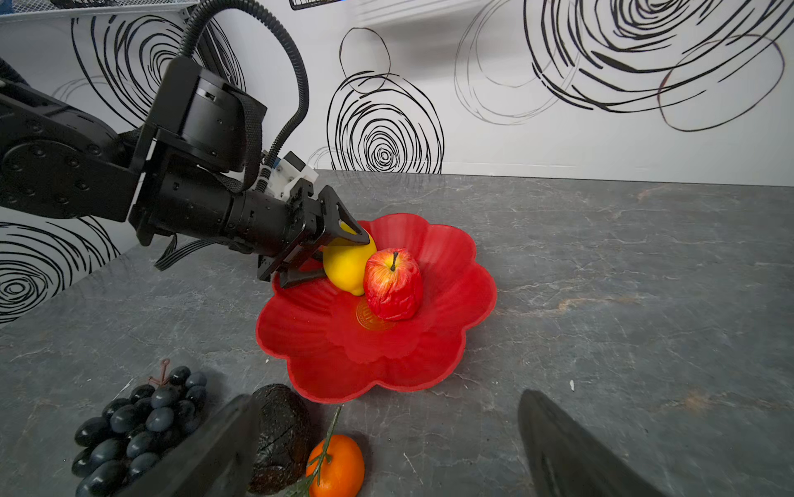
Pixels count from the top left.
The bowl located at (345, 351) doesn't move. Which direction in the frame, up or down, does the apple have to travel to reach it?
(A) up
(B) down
B
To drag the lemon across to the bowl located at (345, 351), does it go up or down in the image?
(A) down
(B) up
A
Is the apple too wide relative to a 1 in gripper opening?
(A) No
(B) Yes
B
